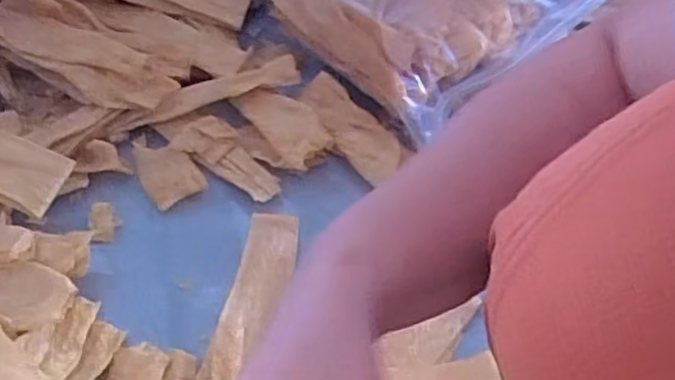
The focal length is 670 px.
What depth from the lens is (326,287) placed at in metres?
0.276

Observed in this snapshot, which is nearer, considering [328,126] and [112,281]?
[112,281]

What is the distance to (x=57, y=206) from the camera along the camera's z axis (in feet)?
2.748

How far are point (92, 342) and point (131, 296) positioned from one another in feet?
0.247

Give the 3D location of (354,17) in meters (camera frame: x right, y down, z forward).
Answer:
(0.020, -0.221, 0.859)

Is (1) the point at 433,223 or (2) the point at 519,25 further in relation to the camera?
(2) the point at 519,25

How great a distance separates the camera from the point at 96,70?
90.4 centimetres

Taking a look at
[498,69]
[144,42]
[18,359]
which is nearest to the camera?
[18,359]

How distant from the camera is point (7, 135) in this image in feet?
2.695

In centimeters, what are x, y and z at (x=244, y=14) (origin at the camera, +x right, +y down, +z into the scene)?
(-15.2, -28.7, 108.1)

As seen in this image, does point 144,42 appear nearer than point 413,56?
No

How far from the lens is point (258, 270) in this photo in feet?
2.477

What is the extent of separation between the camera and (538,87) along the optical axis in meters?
0.332

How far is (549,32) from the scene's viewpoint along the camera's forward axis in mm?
838

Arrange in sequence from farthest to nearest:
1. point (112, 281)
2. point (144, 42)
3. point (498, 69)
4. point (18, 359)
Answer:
point (144, 42) > point (498, 69) > point (112, 281) > point (18, 359)

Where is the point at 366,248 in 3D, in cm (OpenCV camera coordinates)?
(1.2, 2.4, 28.7)

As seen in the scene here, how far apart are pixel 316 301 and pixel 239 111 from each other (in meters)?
0.693

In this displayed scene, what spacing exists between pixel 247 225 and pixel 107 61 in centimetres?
31.8

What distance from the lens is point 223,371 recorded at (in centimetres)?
66.8

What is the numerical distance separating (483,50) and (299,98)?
10.02 inches

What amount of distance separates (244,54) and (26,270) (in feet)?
1.541

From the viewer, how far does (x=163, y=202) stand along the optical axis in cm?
83.1

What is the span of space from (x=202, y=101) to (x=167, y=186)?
6.05 inches
